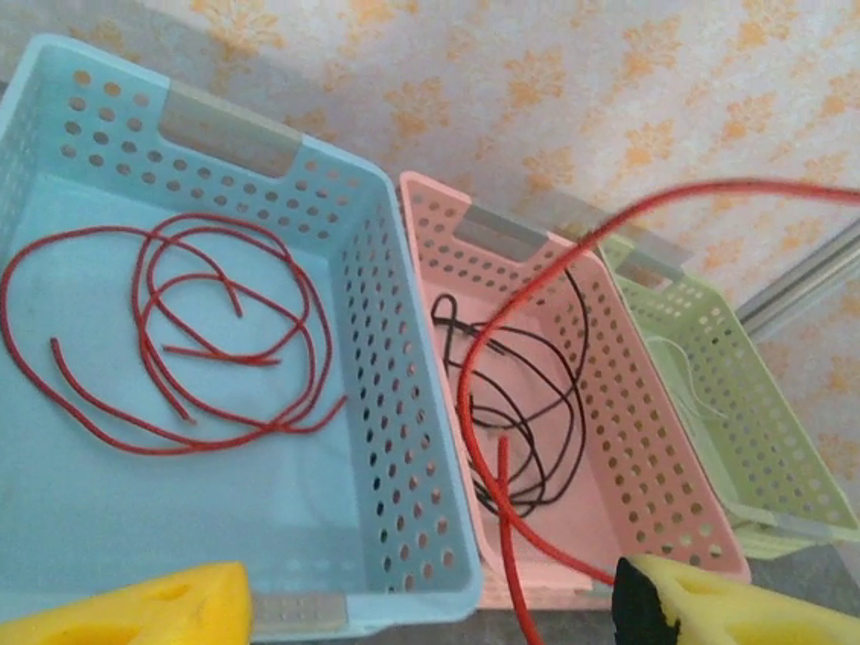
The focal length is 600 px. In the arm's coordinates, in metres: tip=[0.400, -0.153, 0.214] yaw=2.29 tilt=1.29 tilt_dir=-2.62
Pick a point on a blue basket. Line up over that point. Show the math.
Blue basket: at (347, 525)
Where the gripper would land: below the image
Error right in the image: about 0.072 m
Error up in the image: about 0.125 m
Image right, in the arm's axes = (cos(yaw), sin(yaw)) = (cos(2.29), sin(2.29)) = (-0.659, 0.752)
Image up, in the arm's axes = (-sin(yaw), cos(yaw)) = (-0.752, -0.659)
Move = error right * image right + error up * image up = 0.072 * (-0.659, 0.752) + 0.125 * (-0.752, -0.659) = (-0.141, -0.028) m
New position = tip + move = (0.400, -0.153) + (-0.141, -0.028) = (0.259, -0.181) m
Distance to move = sqrt((-0.141)^2 + (-0.028)^2) = 0.144 m
Lined up already (within 0.02 m)? 0.144 >= 0.02, so no
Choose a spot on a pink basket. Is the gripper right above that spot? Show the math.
Pink basket: at (638, 498)
Where the gripper would land: below the image
Error right in the image: about 0.282 m
Error up in the image: about 0.194 m
Image right, in the arm's axes = (cos(yaw), sin(yaw)) = (cos(2.29), sin(2.29)) = (-0.659, 0.752)
Image up, in the arm's axes = (-sin(yaw), cos(yaw)) = (-0.752, -0.659)
Move = error right * image right + error up * image up = 0.282 * (-0.659, 0.752) + 0.194 * (-0.752, -0.659) = (-0.332, 0.084) m
New position = tip + move = (0.400, -0.153) + (-0.332, 0.084) = (0.068, -0.069) m
Distance to move = sqrt((-0.332)^2 + 0.084^2) = 0.342 m
Lined up (within 0.02 m)? 0.342 >= 0.02, so no
